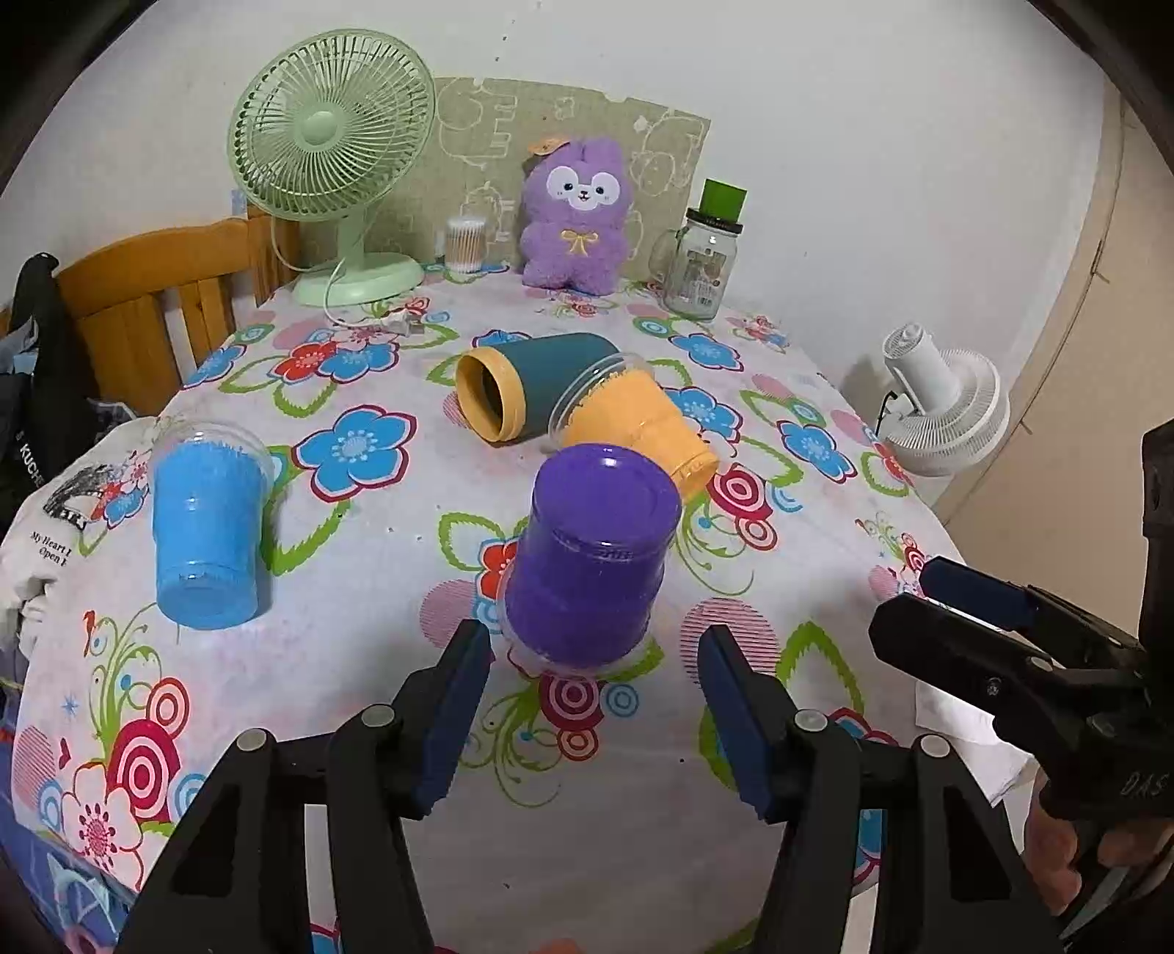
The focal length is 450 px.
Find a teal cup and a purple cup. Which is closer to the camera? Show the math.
Teal cup: pixel (536, 382), depth ~ 26.5 cm
Purple cup: pixel (590, 558), depth ~ 14.6 cm
Comparison: 14.6 < 26.5
Answer: purple cup
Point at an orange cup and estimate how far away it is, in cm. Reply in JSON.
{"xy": [637, 432], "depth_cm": 23.6}
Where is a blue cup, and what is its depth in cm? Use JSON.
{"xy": [210, 528], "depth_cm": 14.5}
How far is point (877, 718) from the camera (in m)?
0.19
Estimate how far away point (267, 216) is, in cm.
39.6
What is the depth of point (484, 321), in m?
0.43
